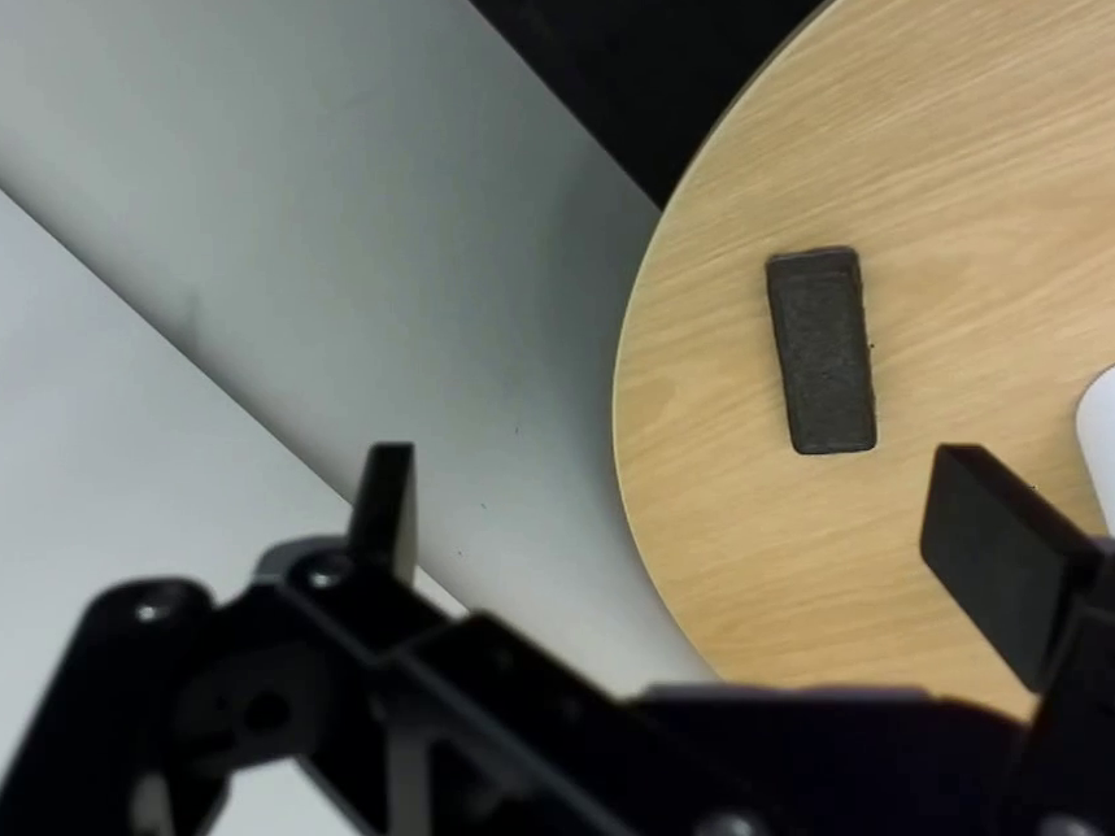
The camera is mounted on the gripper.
Do you know how wide the dark block at 822,349 is? Report lengths in cm. Write numbers in words.
Five centimetres.
